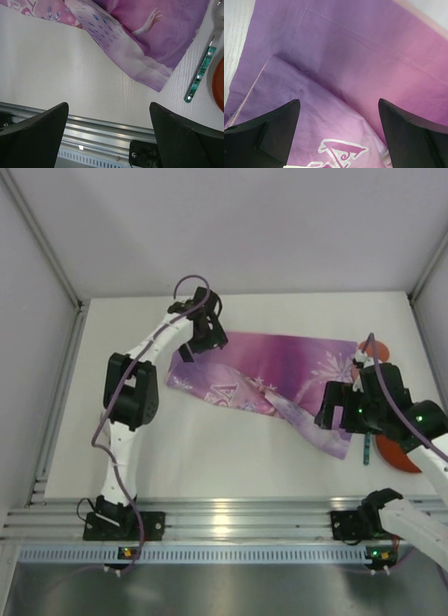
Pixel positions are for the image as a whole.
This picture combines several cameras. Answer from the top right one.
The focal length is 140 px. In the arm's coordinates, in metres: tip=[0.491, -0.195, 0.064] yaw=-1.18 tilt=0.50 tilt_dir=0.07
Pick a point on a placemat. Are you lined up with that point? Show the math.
Placemat: pixel (364, 63)
Spot straight below the gripper: (334, 87)
Error right in the image: about 0.039 m
Error up in the image: about 0.032 m
Image right, in the arm's axes = (cos(yaw), sin(yaw)) = (cos(-1.18), sin(-1.18)) = (0.381, -0.925)
Image up, in the arm's axes = (-sin(yaw), cos(yaw)) = (0.925, 0.381)
Move = error right * image right + error up * image up = 0.039 * (0.381, -0.925) + 0.032 * (0.925, 0.381) = (0.044, -0.024) m
Goal = tip + move = (0.491, -0.195) + (0.044, -0.024) = (0.535, -0.219) m
Length of the move = sqrt(0.044^2 + (-0.024)^2) = 0.050 m
Lined up (within 0.02 m)? 0.050 >= 0.02, so no
